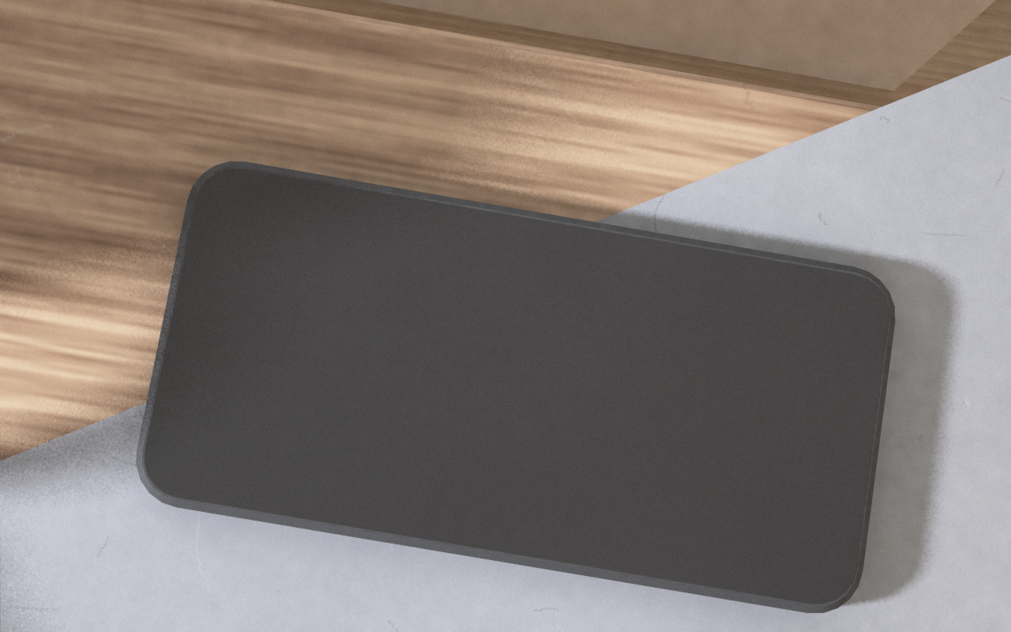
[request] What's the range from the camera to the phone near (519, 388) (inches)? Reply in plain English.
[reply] Close to 10.7 inches.
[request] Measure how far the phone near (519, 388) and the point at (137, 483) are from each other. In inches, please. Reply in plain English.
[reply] Somewhere around 3.2 inches.
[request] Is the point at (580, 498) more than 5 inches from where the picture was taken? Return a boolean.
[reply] True
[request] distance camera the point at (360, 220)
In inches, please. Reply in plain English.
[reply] The point at (360, 220) sits about 10.8 inches away.
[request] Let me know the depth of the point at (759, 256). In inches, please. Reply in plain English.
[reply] 10.9 inches or so.
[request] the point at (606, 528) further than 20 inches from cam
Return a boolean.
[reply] False
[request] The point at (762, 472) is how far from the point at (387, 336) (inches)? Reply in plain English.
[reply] 3.2 inches or so.
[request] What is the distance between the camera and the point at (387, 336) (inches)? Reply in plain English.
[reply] Roughly 10.7 inches from the viewpoint.
